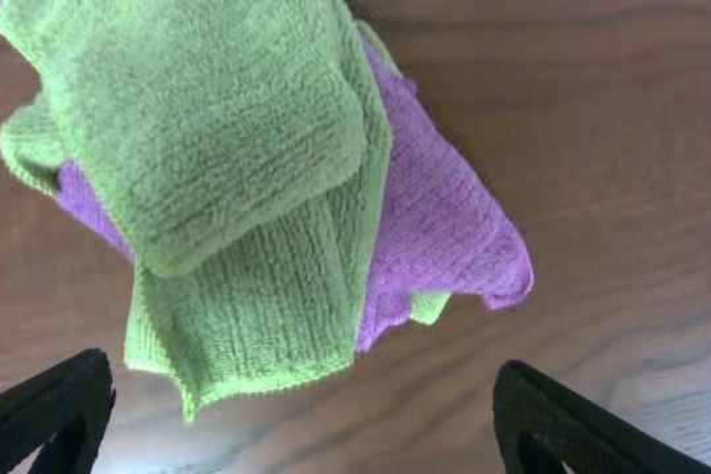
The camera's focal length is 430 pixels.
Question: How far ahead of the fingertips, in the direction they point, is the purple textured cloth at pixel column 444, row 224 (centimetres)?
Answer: 11 cm

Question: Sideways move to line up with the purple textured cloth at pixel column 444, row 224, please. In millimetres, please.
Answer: right 66 mm

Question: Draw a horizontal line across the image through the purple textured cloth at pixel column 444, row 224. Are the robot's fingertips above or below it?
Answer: below

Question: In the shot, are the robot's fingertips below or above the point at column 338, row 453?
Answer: above

